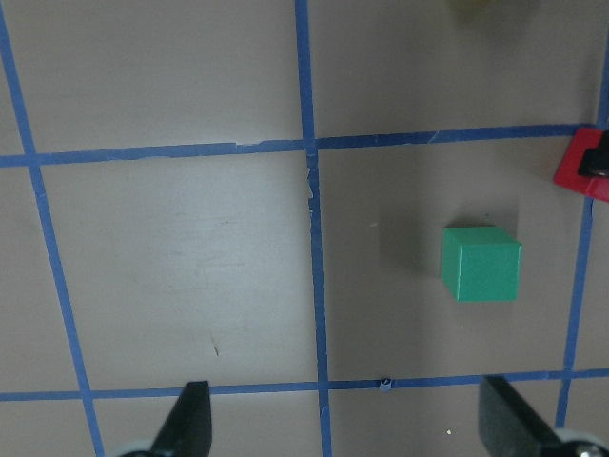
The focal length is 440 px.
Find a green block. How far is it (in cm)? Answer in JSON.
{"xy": [481, 256], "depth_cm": 34.7}
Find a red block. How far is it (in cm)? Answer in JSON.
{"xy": [588, 138], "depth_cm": 34.7}
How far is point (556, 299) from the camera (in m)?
0.412
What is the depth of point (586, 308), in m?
0.414
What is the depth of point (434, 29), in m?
0.346
